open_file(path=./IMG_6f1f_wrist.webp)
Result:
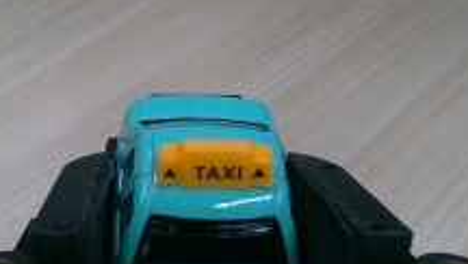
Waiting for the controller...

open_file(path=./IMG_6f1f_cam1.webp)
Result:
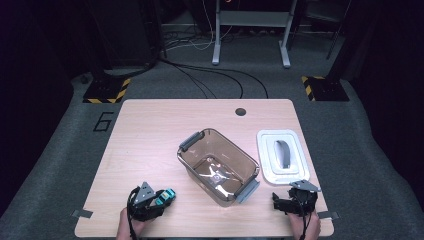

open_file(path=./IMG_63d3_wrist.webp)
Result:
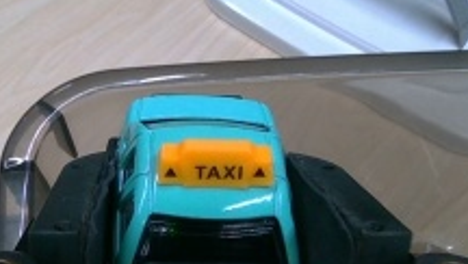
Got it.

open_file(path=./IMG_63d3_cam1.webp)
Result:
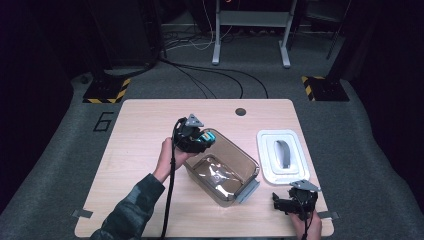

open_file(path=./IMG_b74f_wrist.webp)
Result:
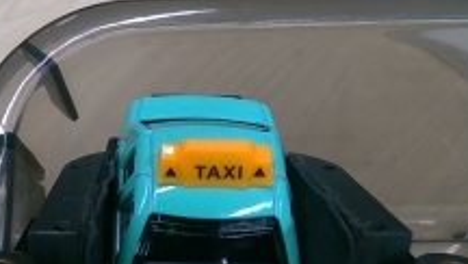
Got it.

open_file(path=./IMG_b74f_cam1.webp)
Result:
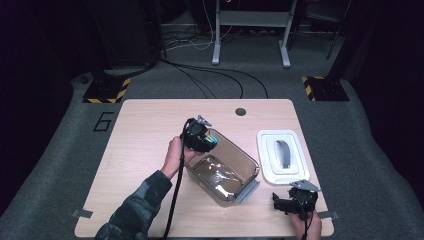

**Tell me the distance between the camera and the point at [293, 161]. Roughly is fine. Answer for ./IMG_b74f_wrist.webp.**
10 cm

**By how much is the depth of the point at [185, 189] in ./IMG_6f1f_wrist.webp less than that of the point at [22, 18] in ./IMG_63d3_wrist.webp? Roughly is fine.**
25 cm

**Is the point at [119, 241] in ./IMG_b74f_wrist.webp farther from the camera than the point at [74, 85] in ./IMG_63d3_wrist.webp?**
no

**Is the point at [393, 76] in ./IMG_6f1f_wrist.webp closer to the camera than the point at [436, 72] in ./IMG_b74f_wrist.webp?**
no

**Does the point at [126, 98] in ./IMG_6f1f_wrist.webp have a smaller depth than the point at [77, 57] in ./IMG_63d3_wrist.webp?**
yes

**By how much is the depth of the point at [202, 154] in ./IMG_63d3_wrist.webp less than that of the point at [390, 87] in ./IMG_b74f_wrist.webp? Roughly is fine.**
5 cm

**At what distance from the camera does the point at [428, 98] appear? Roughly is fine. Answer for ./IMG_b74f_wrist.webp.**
15 cm

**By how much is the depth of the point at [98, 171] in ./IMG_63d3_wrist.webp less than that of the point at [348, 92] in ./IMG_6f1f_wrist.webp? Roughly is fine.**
6 cm

